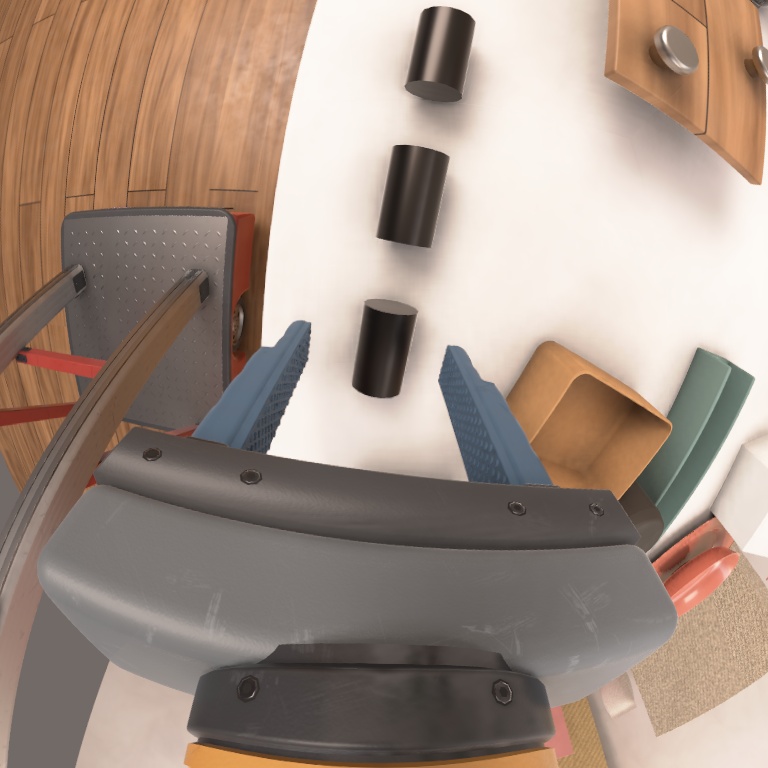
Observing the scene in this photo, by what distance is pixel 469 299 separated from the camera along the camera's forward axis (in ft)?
0.733

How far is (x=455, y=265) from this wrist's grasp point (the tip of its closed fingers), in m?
0.073

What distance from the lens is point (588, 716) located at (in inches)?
56.36

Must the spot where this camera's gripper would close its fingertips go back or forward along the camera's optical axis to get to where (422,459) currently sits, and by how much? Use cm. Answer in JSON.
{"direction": "forward", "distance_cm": 7.2}

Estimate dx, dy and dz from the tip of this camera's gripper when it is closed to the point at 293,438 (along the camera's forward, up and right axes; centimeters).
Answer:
(5.9, -6.0, -6.4)

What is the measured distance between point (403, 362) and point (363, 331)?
0.097 feet

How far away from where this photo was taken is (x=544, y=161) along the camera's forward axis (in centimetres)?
18.2

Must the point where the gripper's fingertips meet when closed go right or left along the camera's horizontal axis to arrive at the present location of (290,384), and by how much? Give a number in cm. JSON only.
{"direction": "left", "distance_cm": 3.8}

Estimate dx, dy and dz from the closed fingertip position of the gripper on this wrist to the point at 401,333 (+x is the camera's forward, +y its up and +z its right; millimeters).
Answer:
(-8, 10, 14)

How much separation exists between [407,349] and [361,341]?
27 mm

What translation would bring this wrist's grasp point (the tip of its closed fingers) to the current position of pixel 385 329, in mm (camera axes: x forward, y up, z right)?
(-11, 11, 5)

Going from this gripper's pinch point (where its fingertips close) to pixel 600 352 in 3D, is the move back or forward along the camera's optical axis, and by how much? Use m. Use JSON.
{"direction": "forward", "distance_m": 0.035}

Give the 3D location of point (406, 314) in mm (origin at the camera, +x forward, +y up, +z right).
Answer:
(196, 38, 12)

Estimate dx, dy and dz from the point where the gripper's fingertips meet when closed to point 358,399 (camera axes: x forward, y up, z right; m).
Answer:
(0.046, -0.029, -0.014)

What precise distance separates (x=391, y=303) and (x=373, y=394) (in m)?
0.055

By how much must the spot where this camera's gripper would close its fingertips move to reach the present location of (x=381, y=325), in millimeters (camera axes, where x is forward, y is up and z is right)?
(-12, 13, 3)

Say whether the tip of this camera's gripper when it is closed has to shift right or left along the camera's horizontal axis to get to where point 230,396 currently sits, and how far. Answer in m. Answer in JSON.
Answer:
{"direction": "left", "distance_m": 0.048}

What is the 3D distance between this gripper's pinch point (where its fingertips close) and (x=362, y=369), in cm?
1.3

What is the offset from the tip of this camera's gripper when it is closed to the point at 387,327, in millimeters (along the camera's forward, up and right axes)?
(-12, 12, 6)

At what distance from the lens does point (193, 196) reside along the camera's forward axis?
786 mm
